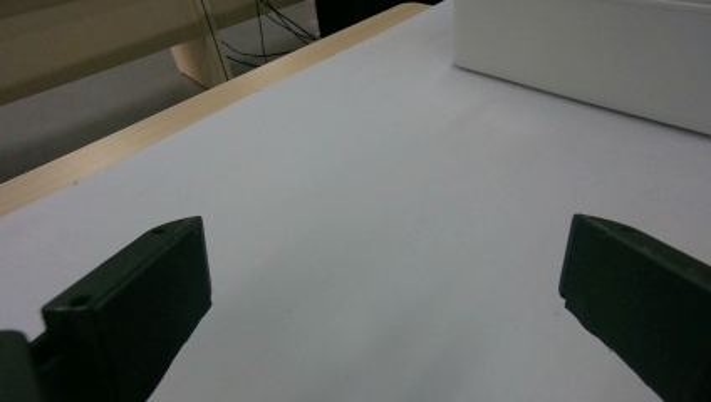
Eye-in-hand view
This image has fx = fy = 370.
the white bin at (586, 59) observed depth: 12.6 inches.
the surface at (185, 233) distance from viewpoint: 3.2 inches.
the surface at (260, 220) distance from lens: 10.7 inches.
